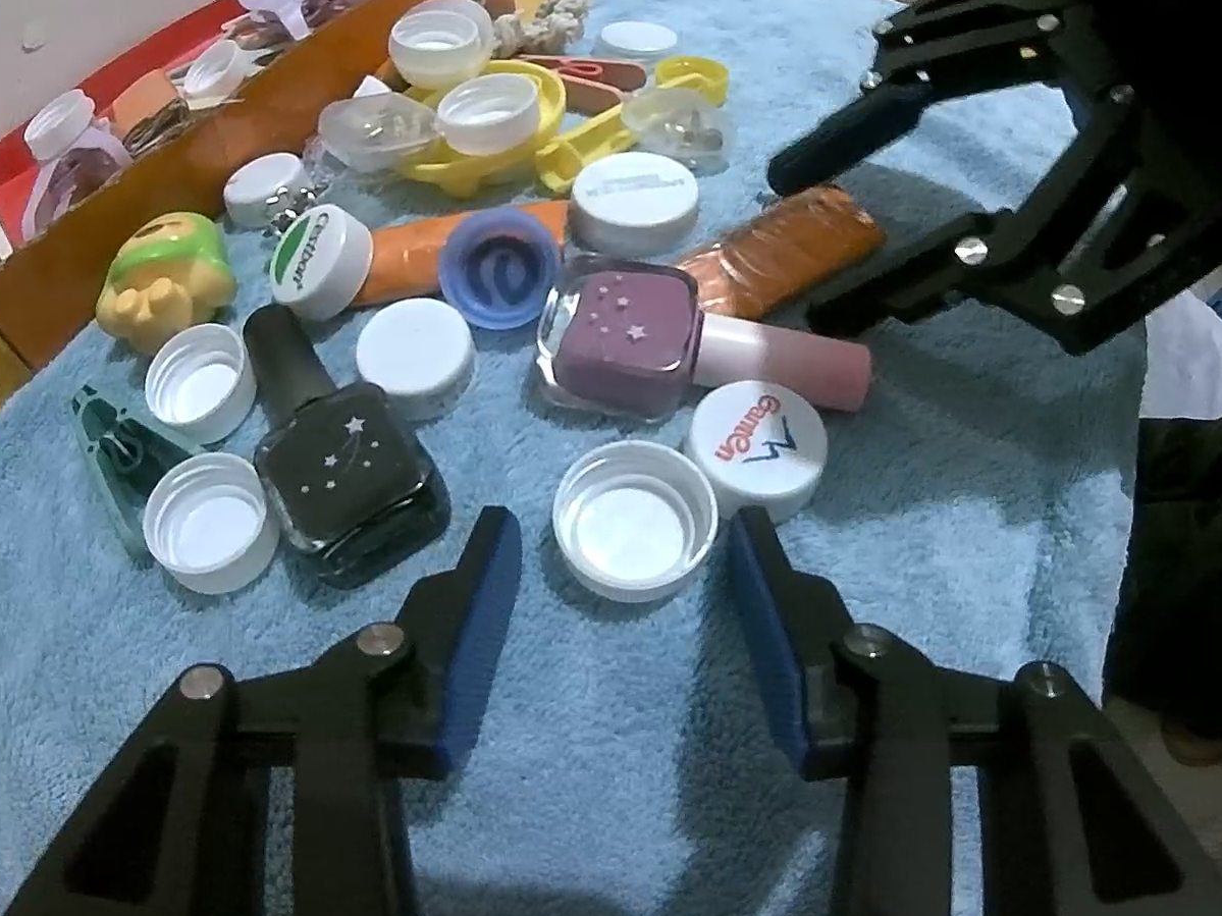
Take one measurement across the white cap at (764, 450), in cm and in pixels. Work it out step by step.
True size ≈ 3.0 cm
Opposite edges: (686, 438), (825, 461)
Apparent size = √((825 - 686)² + (461 - 438)²) = 141 px
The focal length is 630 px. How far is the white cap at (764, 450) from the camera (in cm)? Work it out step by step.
Depth = focal length · true size / apparent size = 630 · 3.0 / 141 = 13.4 cm
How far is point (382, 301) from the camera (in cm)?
16.1
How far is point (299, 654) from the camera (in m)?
0.106
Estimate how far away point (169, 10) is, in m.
0.264
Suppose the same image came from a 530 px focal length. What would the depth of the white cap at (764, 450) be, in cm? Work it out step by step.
Depth = focal length · true size / apparent size = 530 · 3.0 / 141 = 11.3 cm
